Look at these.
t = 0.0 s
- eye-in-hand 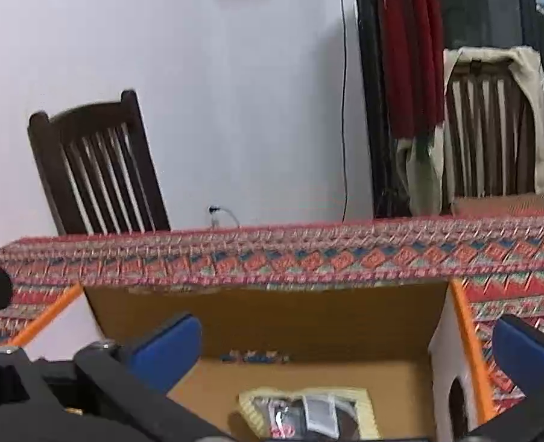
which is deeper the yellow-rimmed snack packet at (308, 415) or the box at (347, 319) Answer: box
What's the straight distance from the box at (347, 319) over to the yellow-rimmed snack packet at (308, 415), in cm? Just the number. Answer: 8.9
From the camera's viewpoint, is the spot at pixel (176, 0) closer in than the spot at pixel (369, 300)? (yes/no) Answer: No
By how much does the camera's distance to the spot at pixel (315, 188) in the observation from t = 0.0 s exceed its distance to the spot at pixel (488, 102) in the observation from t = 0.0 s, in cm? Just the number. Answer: 58.7
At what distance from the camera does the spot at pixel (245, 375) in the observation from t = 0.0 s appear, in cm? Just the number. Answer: 35.1
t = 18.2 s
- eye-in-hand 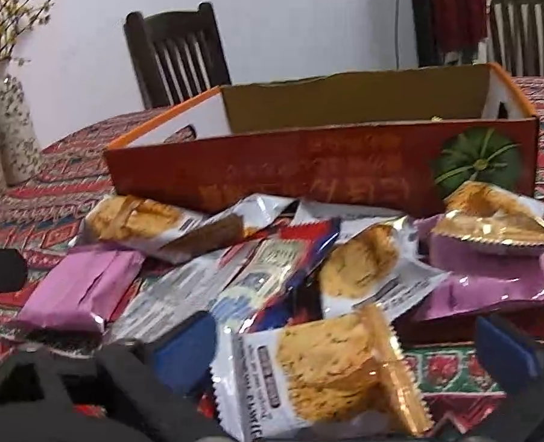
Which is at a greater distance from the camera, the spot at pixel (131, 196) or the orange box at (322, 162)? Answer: spot at pixel (131, 196)
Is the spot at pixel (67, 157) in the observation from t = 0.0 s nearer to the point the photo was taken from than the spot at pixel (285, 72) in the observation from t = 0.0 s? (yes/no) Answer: Yes
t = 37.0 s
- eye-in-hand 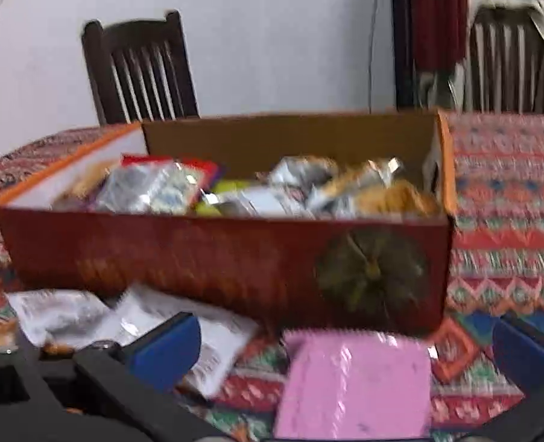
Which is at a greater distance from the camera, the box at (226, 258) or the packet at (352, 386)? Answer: box
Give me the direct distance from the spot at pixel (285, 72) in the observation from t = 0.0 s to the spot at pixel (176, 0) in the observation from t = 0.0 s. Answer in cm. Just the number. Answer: 57.2
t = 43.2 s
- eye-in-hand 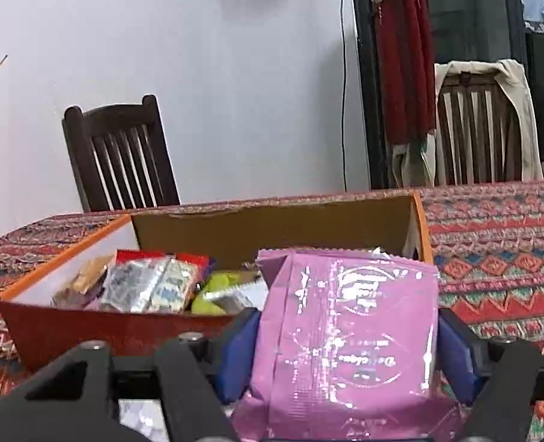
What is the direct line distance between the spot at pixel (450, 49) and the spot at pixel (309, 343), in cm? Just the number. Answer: 213.7
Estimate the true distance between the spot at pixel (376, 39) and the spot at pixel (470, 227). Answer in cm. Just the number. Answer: 126.8
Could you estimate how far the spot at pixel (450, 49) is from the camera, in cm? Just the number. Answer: 190.1
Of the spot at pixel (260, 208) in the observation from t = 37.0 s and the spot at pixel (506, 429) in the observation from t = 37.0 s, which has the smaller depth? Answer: spot at pixel (506, 429) in the observation from t = 37.0 s
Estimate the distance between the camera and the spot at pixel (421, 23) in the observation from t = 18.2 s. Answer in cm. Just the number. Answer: 173.6
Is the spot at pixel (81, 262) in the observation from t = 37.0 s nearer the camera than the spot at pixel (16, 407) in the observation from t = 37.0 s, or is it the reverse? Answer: spot at pixel (16, 407) in the observation from t = 37.0 s
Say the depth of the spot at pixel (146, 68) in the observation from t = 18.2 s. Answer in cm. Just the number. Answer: 105.0
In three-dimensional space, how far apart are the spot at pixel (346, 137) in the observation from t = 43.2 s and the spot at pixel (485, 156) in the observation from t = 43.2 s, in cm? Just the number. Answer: 66.5
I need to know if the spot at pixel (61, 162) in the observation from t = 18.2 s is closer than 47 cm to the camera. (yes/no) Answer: No
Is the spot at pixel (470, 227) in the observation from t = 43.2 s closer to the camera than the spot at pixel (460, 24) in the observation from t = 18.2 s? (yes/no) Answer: Yes
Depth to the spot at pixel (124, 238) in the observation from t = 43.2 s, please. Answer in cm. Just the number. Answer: 50.0
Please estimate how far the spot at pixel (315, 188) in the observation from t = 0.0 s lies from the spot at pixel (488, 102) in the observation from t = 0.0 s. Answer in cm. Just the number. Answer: 84.8
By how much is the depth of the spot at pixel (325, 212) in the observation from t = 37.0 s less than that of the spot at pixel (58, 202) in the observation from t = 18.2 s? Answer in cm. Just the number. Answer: 22.1
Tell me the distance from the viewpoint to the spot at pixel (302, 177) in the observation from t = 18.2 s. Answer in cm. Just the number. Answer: 30.4
